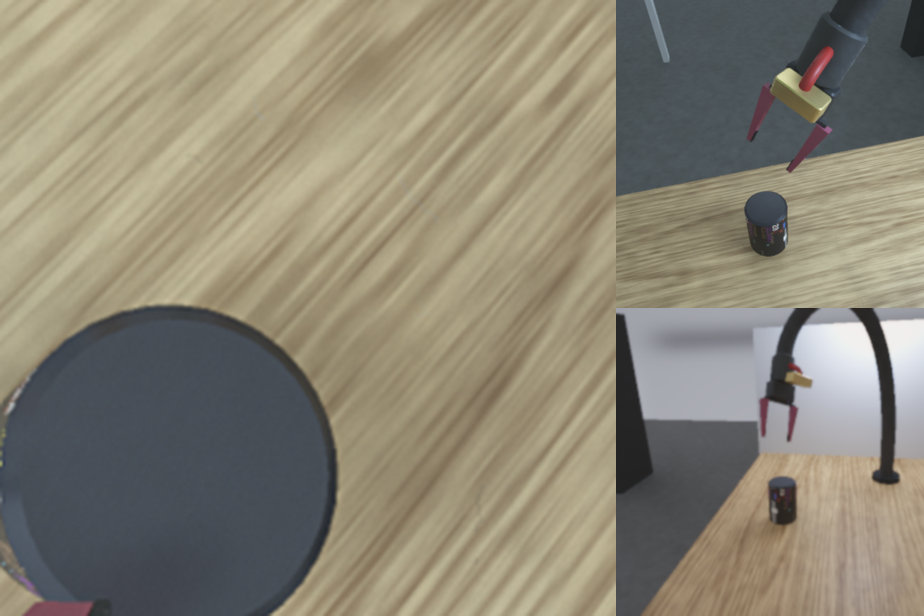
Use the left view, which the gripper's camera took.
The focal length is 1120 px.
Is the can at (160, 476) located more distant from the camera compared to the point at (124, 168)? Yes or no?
No.
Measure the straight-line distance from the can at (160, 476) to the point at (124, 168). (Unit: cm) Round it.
15cm.
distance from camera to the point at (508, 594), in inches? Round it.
15in.
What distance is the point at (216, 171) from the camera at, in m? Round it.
0.37m.
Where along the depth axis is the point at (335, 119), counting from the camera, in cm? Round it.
38cm.
